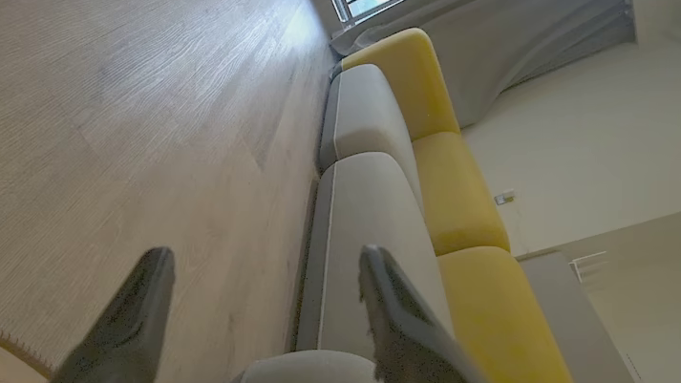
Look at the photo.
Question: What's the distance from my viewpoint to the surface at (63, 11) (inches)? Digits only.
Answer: 31.2

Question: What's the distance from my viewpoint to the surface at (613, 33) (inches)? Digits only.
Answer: 157.4

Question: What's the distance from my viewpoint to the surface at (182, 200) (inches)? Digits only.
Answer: 38.2

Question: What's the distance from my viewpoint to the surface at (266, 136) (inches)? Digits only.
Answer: 63.8

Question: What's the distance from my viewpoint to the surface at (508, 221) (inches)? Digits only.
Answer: 110.0

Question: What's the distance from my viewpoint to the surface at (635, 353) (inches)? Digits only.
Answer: 86.5

